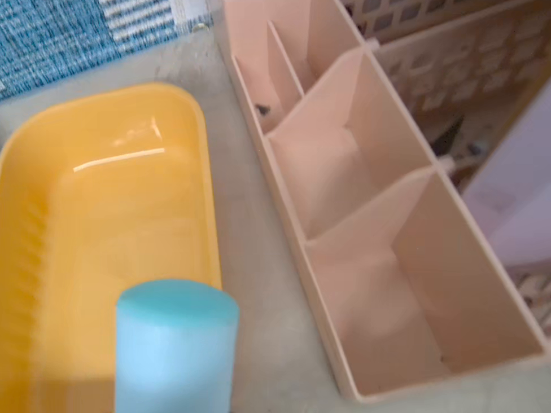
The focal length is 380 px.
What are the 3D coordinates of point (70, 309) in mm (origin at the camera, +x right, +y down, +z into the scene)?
(-158, 75, 264)

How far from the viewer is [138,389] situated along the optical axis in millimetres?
67

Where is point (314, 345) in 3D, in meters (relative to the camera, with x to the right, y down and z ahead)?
(0.023, 0.085, 0.263)

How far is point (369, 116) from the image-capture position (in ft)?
0.855

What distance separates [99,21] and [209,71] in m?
0.138

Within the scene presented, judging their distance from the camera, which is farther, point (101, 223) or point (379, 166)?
point (101, 223)

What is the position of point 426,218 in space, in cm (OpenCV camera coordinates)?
(7.4, 0.7, 23.0)

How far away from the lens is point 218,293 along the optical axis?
8.2 centimetres

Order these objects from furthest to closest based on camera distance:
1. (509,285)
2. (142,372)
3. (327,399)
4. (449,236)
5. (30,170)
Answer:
(30,170)
(327,399)
(449,236)
(509,285)
(142,372)

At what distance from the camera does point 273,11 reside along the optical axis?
0.971 ft

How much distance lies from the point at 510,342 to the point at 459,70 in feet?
0.554

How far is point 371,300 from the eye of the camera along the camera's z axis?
269mm

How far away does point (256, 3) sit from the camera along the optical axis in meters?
0.284

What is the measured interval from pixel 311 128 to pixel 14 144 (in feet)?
0.744

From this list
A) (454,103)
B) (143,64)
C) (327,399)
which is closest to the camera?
(327,399)

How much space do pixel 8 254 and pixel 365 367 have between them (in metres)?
0.255

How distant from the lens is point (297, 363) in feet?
0.845

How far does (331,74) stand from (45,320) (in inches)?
10.15

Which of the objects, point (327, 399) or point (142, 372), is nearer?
point (142, 372)

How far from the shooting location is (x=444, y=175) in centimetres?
20.7

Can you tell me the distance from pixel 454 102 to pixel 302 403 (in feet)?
0.728

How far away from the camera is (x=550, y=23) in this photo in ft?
0.936

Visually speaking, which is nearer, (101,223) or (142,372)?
(142,372)
